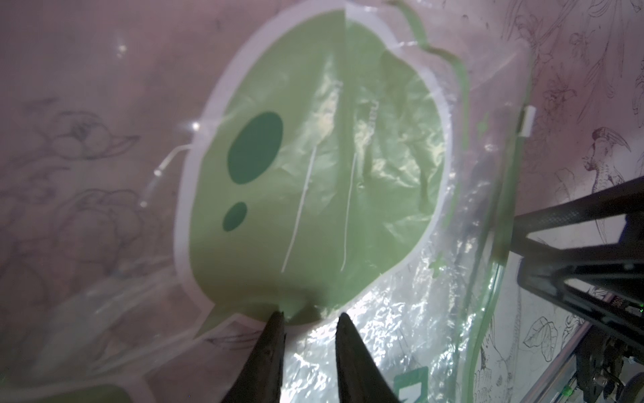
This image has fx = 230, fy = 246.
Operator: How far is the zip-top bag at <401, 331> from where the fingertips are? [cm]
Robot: My estimate: 6.7cm.
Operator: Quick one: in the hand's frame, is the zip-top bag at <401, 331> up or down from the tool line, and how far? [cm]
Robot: The gripper should go 3.6cm down.
